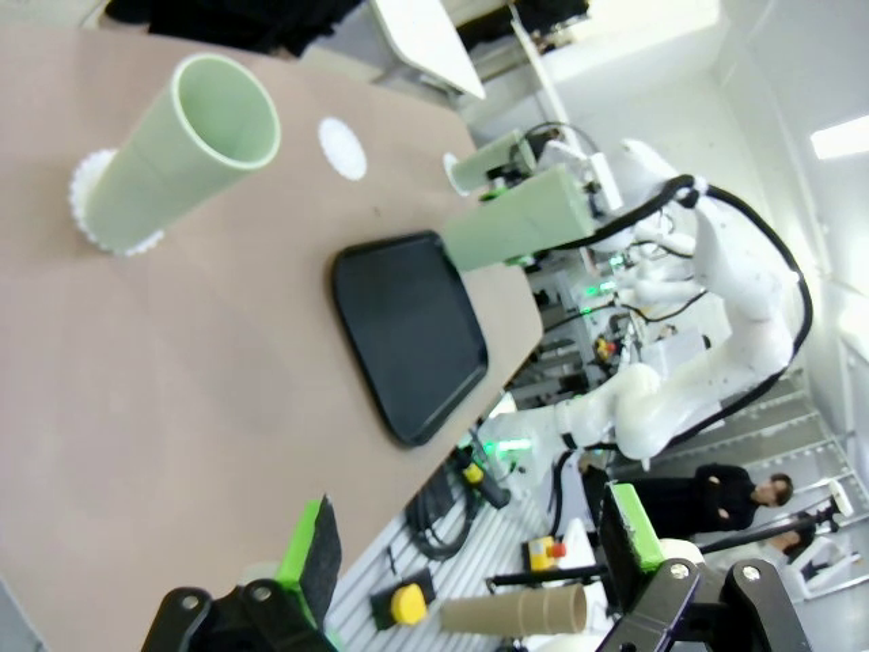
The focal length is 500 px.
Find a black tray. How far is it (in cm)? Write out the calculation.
Position in the image: (402, 302)
Edges: (377, 242), (449, 415)
Size in the image = √((449 − 377)² + (415 − 242)²) = 187 px
Real size ≈ 26.1 cm
Depth = focal length × real size ÷ size in the image = 500 × 26.1 ÷ 187 = 69.8 cm
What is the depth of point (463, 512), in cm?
93.9
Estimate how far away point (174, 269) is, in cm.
38.4
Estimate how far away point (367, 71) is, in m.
2.29
